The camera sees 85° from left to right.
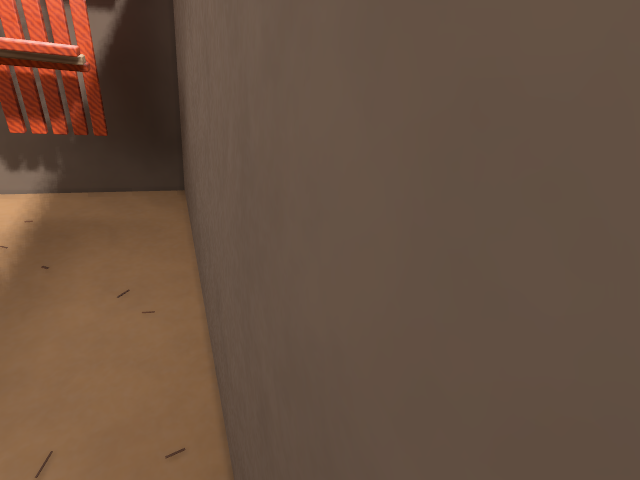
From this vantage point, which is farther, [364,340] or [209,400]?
[209,400]

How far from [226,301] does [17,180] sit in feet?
10.169

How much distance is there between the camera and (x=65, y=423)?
60.66 inches

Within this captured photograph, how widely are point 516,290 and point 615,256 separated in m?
0.046

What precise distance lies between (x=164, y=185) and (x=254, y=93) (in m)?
3.328

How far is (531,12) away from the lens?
0.507 feet

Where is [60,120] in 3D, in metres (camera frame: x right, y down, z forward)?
(-1.922, -0.885, 2.587)

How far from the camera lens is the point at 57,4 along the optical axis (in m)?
2.261

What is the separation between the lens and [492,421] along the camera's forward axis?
192 millimetres

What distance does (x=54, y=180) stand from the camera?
125.89 inches

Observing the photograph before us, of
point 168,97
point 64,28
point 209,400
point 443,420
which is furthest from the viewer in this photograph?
point 168,97

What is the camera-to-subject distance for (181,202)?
3.448m

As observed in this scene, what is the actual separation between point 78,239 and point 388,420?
10.114 feet

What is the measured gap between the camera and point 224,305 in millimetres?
1276

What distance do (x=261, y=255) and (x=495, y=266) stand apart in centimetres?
52.9

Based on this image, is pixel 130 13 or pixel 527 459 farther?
pixel 130 13

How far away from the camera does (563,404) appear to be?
0.509 feet

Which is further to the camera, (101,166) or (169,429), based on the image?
(101,166)

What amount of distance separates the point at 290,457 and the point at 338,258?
1.400 ft

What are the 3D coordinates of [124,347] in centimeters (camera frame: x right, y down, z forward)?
(-107.4, 59.1, 192.0)

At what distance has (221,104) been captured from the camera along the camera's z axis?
973mm

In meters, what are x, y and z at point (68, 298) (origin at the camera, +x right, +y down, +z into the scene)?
(-1.560, 0.363, 2.167)

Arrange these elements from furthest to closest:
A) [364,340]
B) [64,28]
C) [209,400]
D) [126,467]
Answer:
[64,28] → [209,400] → [126,467] → [364,340]
